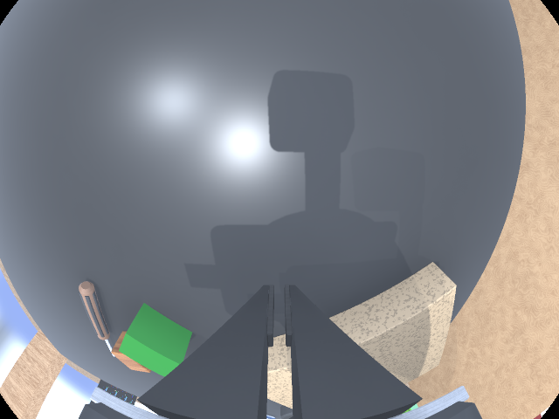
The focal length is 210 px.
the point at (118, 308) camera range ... 12.5 cm
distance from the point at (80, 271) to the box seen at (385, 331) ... 22.9 cm
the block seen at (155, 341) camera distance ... 10.4 cm
